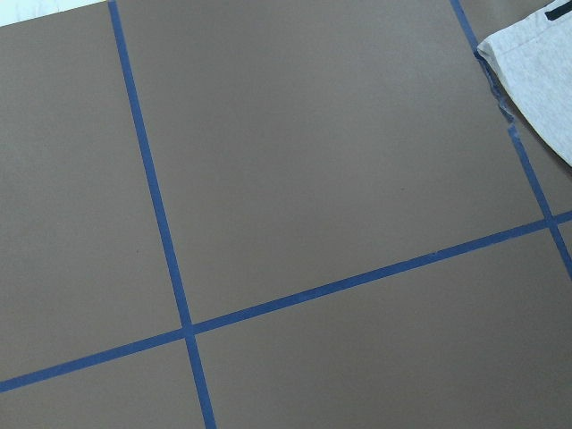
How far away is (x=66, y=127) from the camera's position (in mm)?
464

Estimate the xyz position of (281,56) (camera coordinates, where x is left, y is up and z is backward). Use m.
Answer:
(0.005, 0.188, -0.487)

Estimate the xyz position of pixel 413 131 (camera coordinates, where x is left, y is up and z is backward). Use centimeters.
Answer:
(-14.4, 9.6, -47.1)

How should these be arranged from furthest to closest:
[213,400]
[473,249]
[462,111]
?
[462,111] > [473,249] > [213,400]

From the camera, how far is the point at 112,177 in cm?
45.3

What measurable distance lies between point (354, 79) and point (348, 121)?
5.3 cm

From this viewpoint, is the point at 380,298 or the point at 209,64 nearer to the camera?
the point at 380,298

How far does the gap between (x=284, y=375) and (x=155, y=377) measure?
12.8 centimetres

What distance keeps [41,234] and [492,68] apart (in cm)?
54.0

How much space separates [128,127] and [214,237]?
16.0 cm

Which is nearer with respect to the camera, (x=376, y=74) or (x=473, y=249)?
(x=473, y=249)

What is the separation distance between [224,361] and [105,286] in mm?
145

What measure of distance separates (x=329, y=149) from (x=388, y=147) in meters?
0.066

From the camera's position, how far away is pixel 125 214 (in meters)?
0.445

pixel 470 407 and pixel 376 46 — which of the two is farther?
pixel 376 46

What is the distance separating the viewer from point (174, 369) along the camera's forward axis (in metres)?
0.413

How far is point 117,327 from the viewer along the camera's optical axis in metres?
0.420

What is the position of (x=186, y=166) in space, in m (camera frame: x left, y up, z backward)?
(0.110, 0.055, -0.457)

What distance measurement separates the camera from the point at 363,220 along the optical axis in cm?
44.8

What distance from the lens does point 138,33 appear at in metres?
0.490

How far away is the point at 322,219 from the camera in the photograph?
448 mm

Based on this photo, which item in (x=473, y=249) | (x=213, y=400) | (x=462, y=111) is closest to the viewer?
(x=213, y=400)

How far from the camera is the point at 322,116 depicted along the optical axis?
47.2 centimetres
